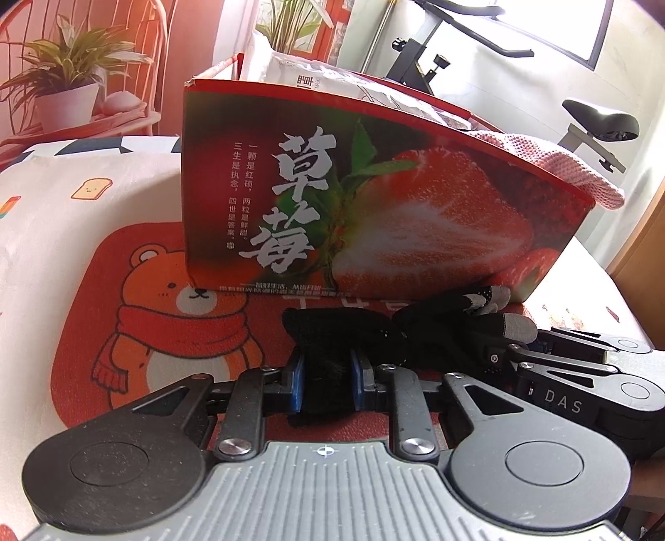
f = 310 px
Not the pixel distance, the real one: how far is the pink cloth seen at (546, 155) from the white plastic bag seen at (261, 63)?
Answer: ~10.4 in
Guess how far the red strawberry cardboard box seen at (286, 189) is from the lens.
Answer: ~5.9 in
